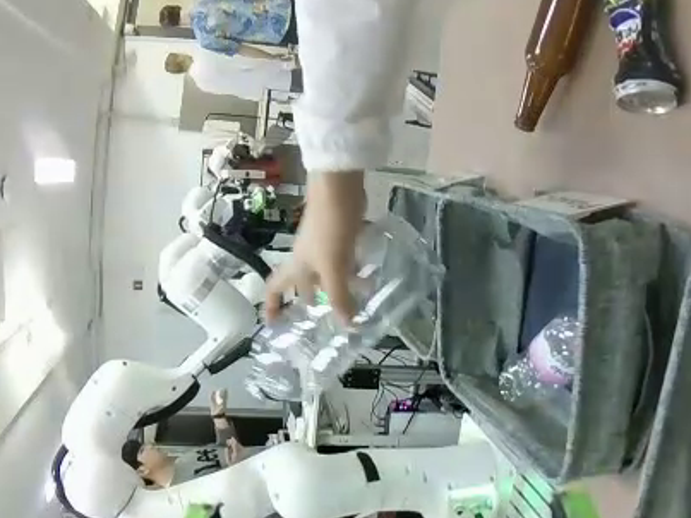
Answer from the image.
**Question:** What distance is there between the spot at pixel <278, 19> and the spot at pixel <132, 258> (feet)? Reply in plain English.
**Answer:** In the real scene, the spot at pixel <278, 19> and the spot at pixel <132, 258> are separated by 8.7 feet, point to point.

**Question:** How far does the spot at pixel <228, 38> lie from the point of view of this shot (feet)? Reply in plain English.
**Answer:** The z-distance from the camera to the spot at pixel <228, 38> is 12.7 feet.

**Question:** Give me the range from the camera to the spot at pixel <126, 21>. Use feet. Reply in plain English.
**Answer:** The spot at pixel <126, 21> sits 16.5 feet from the camera.

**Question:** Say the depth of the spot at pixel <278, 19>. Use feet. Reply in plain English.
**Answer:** The estimated depth of the spot at pixel <278, 19> from the camera is 12.4 feet.

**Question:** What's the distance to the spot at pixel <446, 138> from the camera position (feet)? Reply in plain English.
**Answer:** The distance from the camera to the spot at pixel <446, 138> comes out to 3.3 feet.

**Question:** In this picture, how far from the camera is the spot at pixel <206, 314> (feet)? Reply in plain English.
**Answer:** From the lens, the spot at pixel <206, 314> is about 3.5 feet away.

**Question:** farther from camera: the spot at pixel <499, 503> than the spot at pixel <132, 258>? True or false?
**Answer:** False

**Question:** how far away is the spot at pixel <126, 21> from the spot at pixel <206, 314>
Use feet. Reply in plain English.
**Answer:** The vector from the spot at pixel <206, 314> to the spot at pixel <126, 21> has a length of 16.0 feet.

